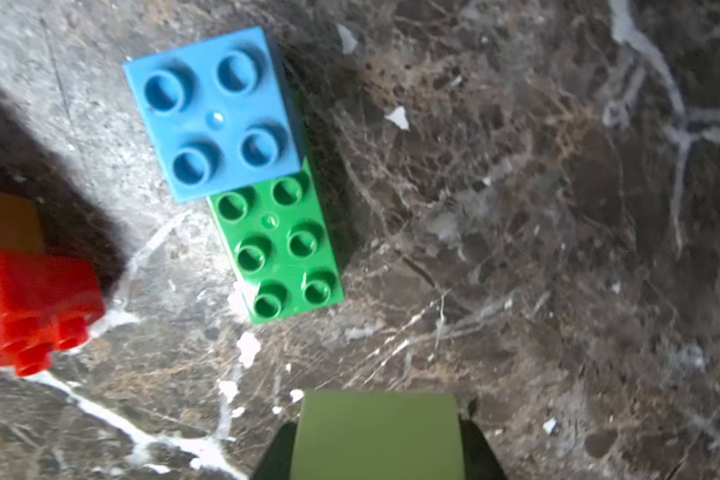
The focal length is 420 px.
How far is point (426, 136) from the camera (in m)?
0.144
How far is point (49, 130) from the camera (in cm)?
13.1
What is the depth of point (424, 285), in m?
0.162
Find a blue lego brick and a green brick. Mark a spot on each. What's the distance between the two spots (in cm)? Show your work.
Blue lego brick: at (210, 91), depth ~ 9.6 cm
Green brick: at (269, 217), depth ~ 12.7 cm
Difference in the image plane ~ 2.8 cm
Depth difference = 12.7 - 9.6 = 3.1 cm
Total distance = sqrt(difference in the image plane**2 + depth difference**2) = sqrt(2.8**2 + 3.1**2) = 4.2 cm
